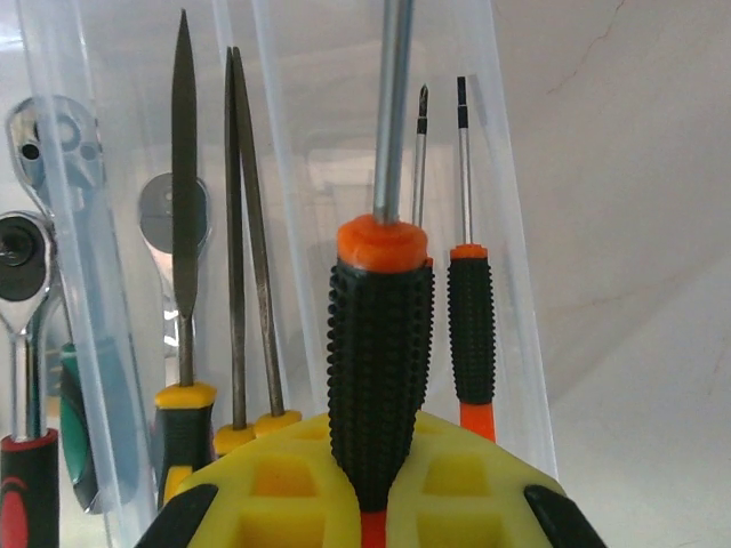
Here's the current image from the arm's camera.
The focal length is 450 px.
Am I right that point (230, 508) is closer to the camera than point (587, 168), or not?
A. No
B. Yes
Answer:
B.
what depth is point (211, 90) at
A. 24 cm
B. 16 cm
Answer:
A.
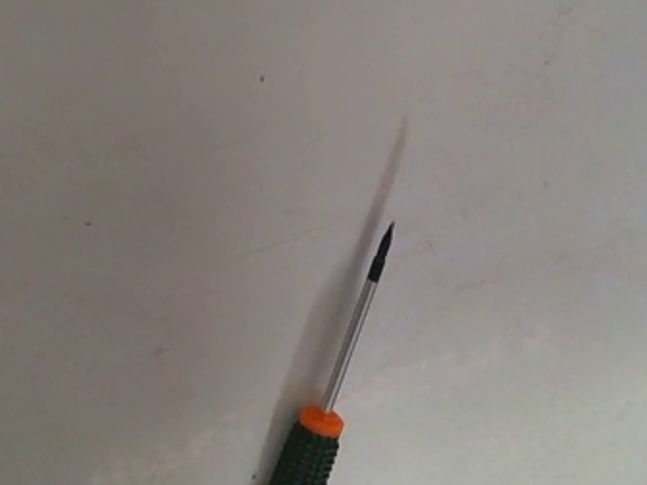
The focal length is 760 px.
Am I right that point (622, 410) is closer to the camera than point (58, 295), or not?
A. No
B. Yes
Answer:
A.
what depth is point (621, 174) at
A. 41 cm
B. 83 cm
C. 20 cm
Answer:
C.
